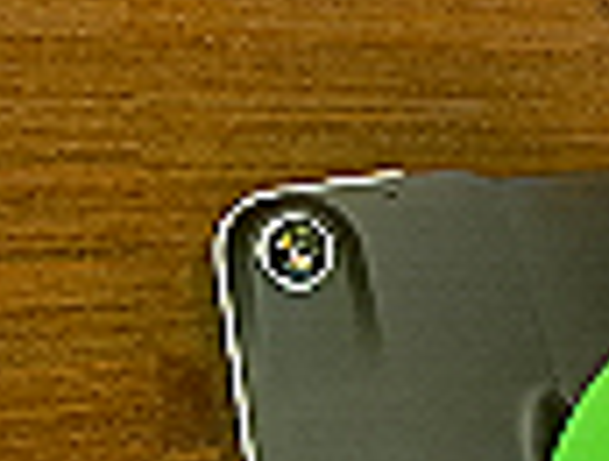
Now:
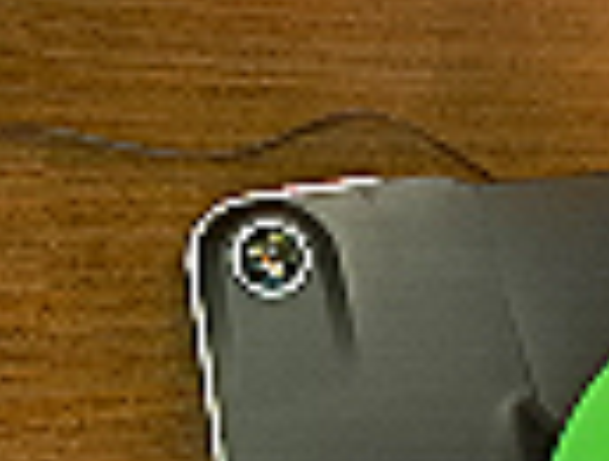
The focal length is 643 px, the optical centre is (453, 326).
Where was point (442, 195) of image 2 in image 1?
[463, 187]
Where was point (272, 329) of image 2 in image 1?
[299, 323]
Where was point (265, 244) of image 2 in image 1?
[293, 237]
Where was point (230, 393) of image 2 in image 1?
[257, 387]
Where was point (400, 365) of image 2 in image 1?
[424, 358]
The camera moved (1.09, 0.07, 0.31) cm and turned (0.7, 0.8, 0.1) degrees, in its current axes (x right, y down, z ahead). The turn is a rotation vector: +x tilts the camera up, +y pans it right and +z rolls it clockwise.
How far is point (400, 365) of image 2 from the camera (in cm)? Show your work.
Match in image 1: (424, 358)
Lens distortion: small
Corrected for the turn = (424, 358) rotated by (-0.7, -0.8, -0.1) degrees = (415, 366)
Parallax in x = 415 − 400 = 15 px
Pixels from centre = 415 − 453 = -38 px
Depth = (focal length × move right − pixels from centre × move ahead) ÷ parallax = (643 × 1.09 − (-38) × 0.31) ÷ 15 = (700.87 − (-11.78)) ÷ 15 = 712.65 ÷ 15 = 47.5 cm
